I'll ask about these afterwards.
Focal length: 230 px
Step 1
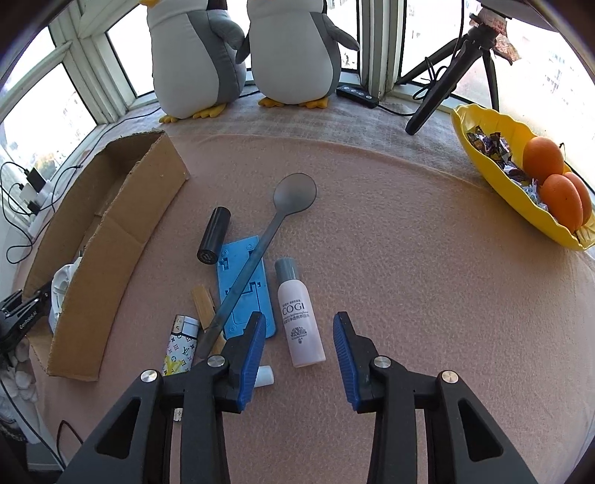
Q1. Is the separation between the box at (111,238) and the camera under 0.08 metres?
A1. No

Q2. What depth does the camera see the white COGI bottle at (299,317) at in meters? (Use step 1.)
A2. 0.133 metres

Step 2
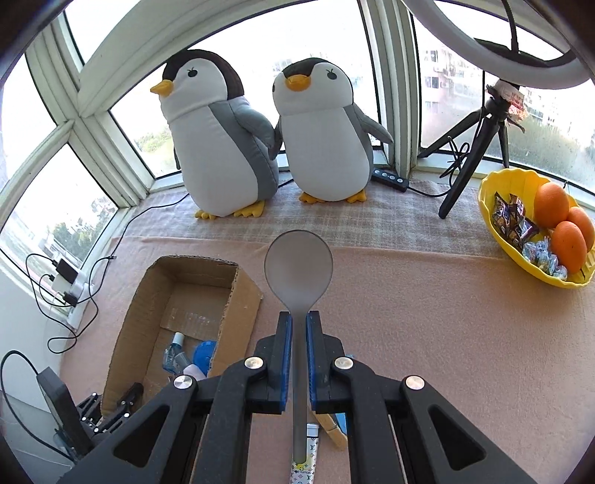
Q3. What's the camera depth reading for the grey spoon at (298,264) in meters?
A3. 0.133 metres

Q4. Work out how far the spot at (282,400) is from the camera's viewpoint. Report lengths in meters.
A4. 0.063 metres

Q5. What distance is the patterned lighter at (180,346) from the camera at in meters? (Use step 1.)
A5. 0.140 metres

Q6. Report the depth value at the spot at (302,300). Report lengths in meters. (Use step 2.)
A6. 0.125 metres

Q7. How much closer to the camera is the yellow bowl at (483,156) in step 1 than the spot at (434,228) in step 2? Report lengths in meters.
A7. 0.131 metres

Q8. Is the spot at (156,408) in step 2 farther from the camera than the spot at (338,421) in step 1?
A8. No

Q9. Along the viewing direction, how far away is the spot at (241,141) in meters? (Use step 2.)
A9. 0.299 metres

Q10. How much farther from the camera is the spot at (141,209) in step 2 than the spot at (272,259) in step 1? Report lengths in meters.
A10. 0.375 metres

